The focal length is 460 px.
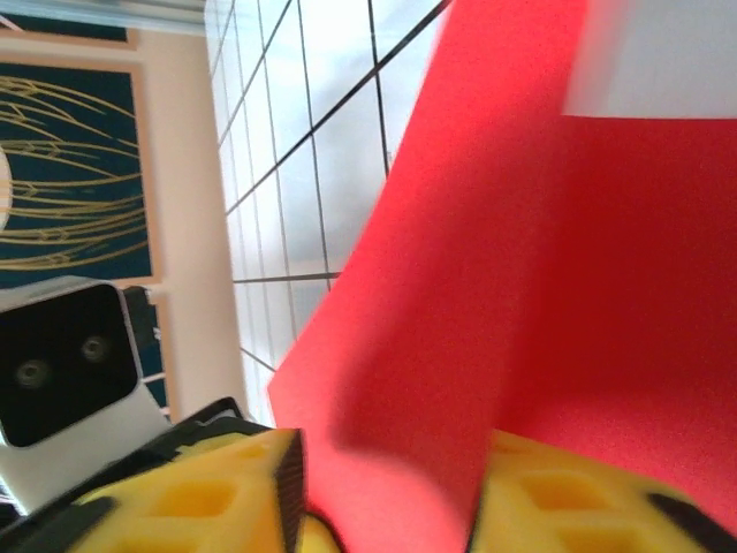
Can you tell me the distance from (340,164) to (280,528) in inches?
8.93

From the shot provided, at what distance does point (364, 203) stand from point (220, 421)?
13.9 cm

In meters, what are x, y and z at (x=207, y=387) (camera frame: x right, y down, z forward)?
(-0.249, 0.165, 0.706)

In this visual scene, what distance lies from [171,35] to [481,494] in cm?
81.4

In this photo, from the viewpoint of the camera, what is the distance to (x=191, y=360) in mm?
698

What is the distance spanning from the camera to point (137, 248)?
67.6cm

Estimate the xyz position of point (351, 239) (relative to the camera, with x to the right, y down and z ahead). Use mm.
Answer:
(-10, -25, 273)

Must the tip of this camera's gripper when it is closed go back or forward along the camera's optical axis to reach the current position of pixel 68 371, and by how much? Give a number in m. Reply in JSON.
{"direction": "forward", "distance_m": 0.048}

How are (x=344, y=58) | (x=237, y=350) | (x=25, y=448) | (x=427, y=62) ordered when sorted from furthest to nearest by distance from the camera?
(x=237, y=350), (x=344, y=58), (x=427, y=62), (x=25, y=448)

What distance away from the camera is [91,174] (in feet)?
2.149

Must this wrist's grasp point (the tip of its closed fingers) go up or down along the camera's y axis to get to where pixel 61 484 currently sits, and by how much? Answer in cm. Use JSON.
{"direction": "down", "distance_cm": 2.9}

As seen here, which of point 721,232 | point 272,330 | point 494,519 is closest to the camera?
point 494,519

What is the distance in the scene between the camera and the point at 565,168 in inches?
4.84

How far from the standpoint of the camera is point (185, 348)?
0.695 meters

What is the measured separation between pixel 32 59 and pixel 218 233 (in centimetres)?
34.0

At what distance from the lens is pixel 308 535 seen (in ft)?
0.353

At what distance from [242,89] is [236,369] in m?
0.421

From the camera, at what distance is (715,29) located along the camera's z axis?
0.094m

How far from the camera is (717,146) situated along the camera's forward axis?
94mm

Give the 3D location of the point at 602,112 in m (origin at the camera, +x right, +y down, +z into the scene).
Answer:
(0.062, -0.044, 0.118)

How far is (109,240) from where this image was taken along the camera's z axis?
2.173 feet

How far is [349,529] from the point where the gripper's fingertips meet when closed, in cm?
2.7

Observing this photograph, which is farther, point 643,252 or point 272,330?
point 272,330

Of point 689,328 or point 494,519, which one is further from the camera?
point 689,328

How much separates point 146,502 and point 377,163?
19.7 cm

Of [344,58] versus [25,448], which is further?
[344,58]

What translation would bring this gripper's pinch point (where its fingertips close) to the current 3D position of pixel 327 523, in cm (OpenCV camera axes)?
(-1.2, 2.5, 1.8)
